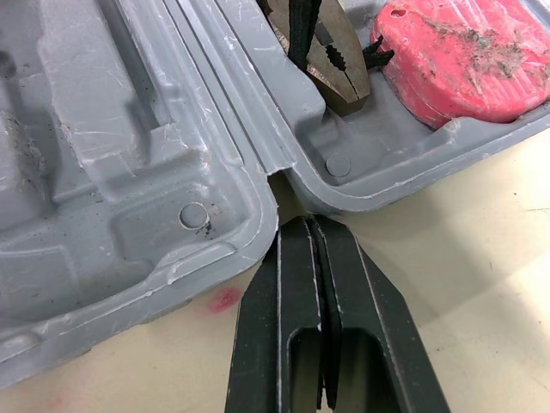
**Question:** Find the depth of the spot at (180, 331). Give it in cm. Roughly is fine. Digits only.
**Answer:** 9

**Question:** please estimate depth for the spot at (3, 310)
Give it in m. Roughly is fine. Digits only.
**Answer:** 0.08

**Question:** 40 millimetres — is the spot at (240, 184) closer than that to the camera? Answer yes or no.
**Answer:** no

